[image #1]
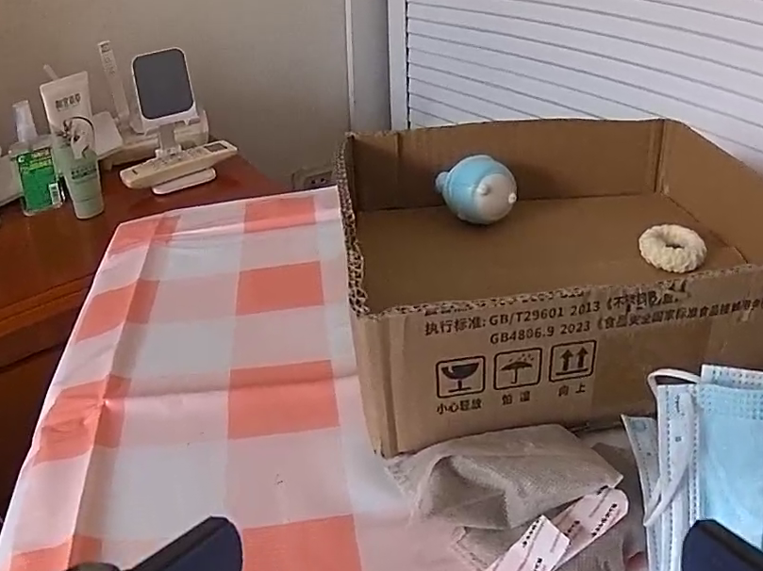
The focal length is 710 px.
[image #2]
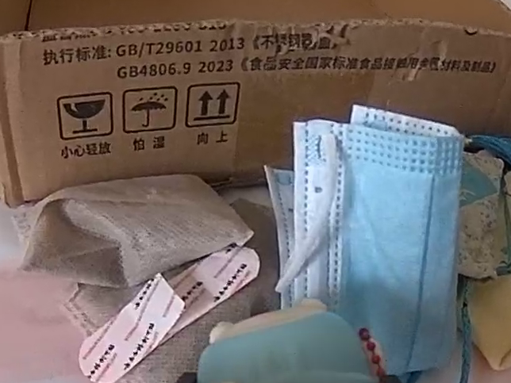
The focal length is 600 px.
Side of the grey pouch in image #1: right.
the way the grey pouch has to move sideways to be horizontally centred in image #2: right.
